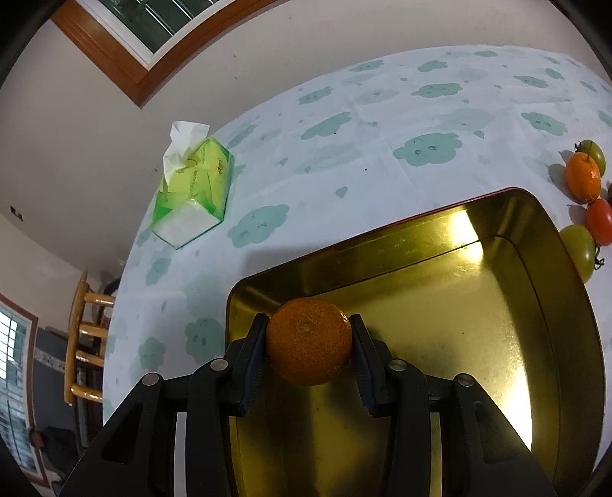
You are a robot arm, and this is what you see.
closer: the surface at [321, 334] or the surface at [392, 265]:
The surface at [321, 334].
distance from camera to the surface at [329, 399]:
12.1cm.
more remote of the surface at [257, 158] and the surface at [464, 176]:
The surface at [257, 158].
the surface at [451, 116] z distance from camera:
17.6cm.
the surface at [201, 156] distance to camera:
26.7cm.
the surface at [392, 265] ↔ the surface at [321, 334] distance:
6.5cm.
